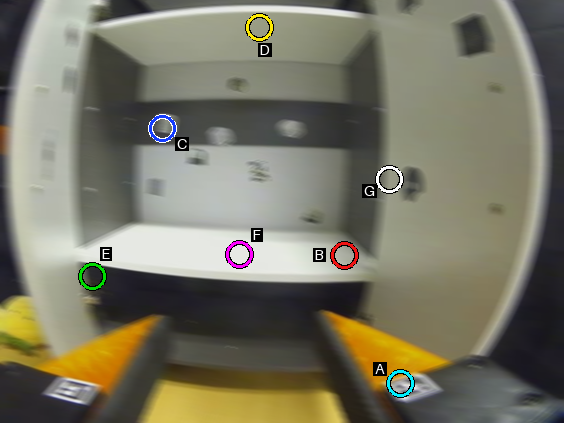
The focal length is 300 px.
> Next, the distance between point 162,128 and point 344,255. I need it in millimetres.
523 mm
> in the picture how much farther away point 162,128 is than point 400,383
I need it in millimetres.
557 mm
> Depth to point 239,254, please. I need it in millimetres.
499 mm
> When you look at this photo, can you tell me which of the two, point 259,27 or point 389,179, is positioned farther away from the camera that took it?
point 259,27
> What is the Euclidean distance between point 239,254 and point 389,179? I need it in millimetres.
284 mm
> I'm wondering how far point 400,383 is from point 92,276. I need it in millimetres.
543 mm
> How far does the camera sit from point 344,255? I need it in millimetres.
516 mm
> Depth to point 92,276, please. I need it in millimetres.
450 mm
